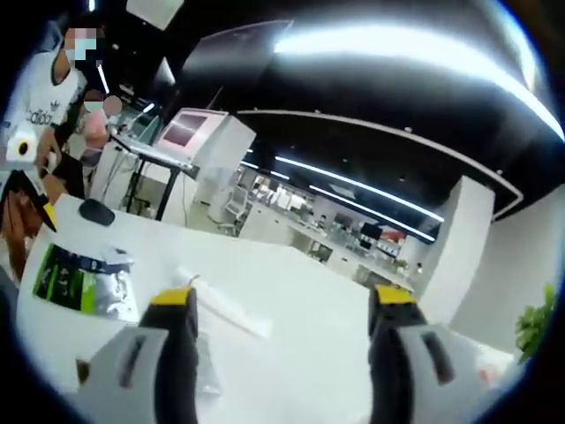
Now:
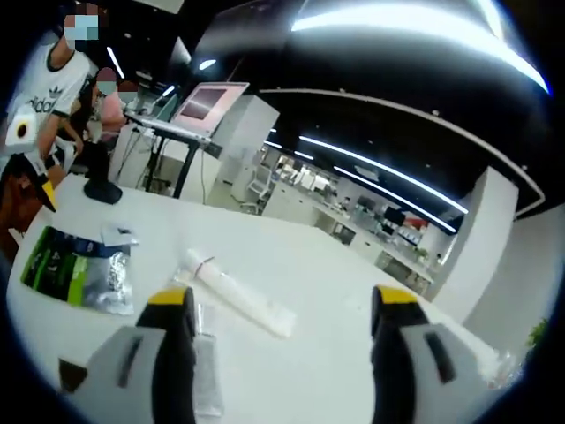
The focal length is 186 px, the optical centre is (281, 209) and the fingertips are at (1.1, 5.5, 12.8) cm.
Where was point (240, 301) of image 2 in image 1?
[225, 310]
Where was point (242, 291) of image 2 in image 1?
[227, 302]
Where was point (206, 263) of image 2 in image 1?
[195, 279]
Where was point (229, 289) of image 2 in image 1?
[215, 300]
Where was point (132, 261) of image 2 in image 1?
[132, 277]
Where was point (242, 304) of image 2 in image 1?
[227, 312]
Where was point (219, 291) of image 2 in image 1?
[207, 302]
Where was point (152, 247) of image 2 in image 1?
[146, 266]
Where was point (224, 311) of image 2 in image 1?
[213, 317]
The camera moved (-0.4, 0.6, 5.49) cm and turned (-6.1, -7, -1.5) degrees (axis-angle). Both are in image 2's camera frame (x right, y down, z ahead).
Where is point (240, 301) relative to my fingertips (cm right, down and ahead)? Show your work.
In image 1: (225, 310)
Lens distortion: too large to triangulate
Estimated depth ≈ 23.1 cm
Right of the camera ≈ -5.8 cm
Down from the camera ≈ 12.9 cm
Offset = (right, down, depth) - fingertips = (-5.8, 12.9, 23.1) - (1.1, 5.5, 12.8) = (-6.9, 7.4, 10.3) cm
Would the fingertips close on that exact spot? no
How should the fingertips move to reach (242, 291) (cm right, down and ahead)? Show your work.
In image 1: (227, 302)
Lens distortion: too large to triangulate
Estimated depth ≈ 24.2 cm
Right of the camera ≈ -5.6 cm
Down from the camera ≈ 11.7 cm
Offset = (right, down, depth) - fingertips = (-5.6, 11.7, 24.2) - (1.1, 5.5, 12.8) = (-6.7, 6.2, 11.4) cm
Would the fingertips close on that exact spot? no
